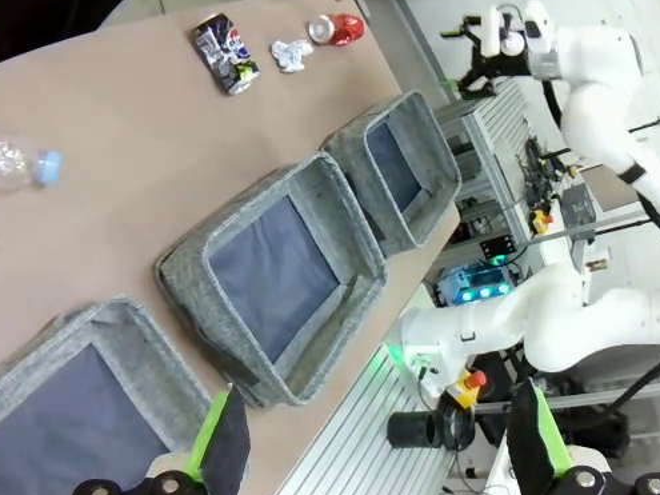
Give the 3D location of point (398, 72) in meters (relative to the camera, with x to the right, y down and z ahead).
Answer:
(0.472, -1.244, 3.262)

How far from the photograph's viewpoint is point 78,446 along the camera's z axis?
1.274ft

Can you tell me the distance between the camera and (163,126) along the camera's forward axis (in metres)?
0.559

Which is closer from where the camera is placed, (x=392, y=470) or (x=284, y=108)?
(x=284, y=108)

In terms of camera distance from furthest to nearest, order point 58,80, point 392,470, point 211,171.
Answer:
point 392,470
point 211,171
point 58,80

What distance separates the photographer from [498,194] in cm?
193.8

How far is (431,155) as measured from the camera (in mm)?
978

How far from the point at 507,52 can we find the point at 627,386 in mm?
3367

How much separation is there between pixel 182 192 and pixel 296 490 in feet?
1.732

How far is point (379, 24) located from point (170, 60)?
3028 mm

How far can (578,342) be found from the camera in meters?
0.783

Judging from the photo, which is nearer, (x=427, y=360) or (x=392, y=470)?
(x=392, y=470)

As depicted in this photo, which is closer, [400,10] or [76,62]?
[76,62]

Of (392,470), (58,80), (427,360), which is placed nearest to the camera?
(58,80)

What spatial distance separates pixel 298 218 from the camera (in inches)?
27.18

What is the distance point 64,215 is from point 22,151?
8.5cm

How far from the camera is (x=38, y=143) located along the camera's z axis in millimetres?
431

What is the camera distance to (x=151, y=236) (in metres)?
0.516

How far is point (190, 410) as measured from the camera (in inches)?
17.90

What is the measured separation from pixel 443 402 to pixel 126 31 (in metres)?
1.048

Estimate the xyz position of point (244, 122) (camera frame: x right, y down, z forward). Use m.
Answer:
(-0.121, -0.178, 0.664)

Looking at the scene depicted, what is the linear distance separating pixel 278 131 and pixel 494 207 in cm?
173.1

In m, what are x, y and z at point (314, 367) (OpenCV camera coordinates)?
(-0.020, 0.147, 0.582)
